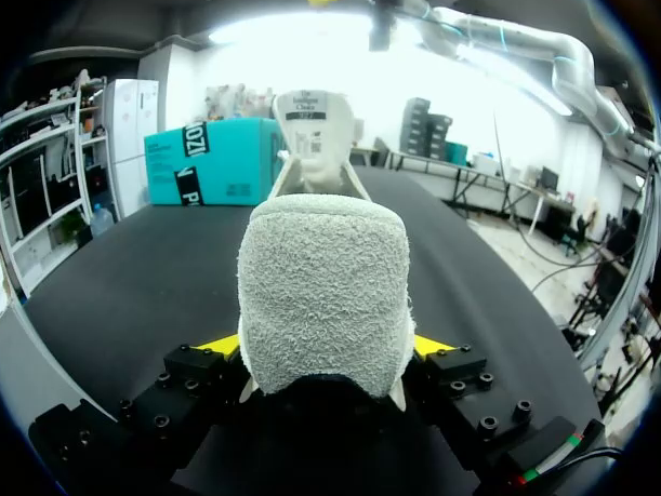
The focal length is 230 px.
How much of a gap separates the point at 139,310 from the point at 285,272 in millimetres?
185

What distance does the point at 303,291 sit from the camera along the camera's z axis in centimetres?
6.5

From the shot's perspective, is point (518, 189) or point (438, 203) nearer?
point (438, 203)

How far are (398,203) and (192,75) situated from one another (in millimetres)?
3908

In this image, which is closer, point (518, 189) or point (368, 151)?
point (368, 151)

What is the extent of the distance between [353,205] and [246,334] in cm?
5.5

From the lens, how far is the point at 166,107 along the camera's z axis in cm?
205.1

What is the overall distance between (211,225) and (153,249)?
100mm

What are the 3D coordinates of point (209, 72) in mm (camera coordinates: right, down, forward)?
(-1845, -2694, 2354)

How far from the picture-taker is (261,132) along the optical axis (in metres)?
0.328

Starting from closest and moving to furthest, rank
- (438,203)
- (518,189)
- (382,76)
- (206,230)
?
(206,230), (438,203), (382,76), (518,189)

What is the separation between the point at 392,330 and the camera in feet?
0.228

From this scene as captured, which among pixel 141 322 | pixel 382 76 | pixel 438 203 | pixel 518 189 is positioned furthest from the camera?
pixel 518 189

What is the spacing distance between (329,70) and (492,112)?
2.468 meters

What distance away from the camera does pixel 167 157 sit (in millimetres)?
336

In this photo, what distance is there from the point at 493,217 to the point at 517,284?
12.804 ft

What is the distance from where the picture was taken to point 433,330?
0.165 meters

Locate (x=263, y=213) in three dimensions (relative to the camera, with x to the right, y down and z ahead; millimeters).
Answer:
(-21, -11, 69)

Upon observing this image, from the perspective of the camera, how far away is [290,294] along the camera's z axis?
0.065 m

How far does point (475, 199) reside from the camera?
310.3 centimetres

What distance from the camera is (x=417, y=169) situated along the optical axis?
2991 millimetres

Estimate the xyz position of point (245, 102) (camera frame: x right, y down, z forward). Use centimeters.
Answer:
(-120.7, -207.9, 260.2)
